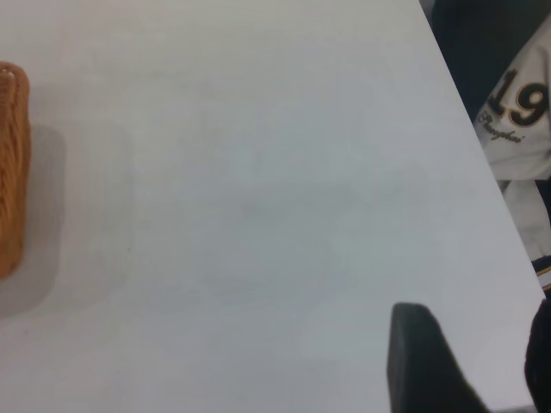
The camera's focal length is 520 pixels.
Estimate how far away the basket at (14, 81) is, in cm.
44.8
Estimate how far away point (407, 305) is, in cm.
44.7
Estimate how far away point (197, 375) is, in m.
0.41
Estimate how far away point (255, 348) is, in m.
0.42
